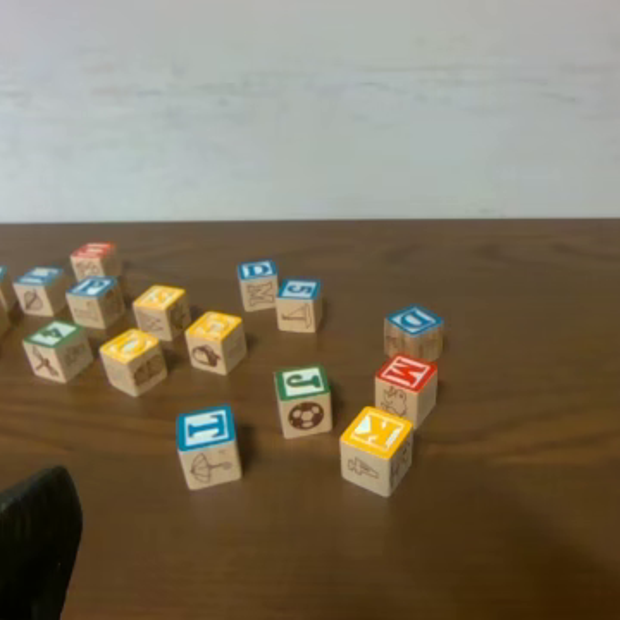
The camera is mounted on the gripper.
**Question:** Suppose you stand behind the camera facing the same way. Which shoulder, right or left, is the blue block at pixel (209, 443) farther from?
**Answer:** right

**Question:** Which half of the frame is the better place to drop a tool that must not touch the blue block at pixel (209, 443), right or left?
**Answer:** right

